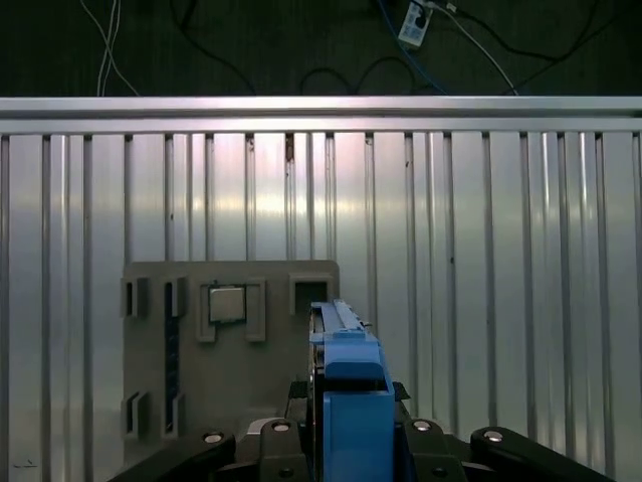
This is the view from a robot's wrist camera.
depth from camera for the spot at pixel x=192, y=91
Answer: 124 cm
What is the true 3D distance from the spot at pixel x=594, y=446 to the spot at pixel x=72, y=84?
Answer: 152 cm
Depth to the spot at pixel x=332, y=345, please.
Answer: 13 cm
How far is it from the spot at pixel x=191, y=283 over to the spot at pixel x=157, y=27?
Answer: 118 cm
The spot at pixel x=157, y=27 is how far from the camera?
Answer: 124 cm
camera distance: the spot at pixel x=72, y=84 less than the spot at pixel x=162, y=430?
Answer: no
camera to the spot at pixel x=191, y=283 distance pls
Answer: 38 cm
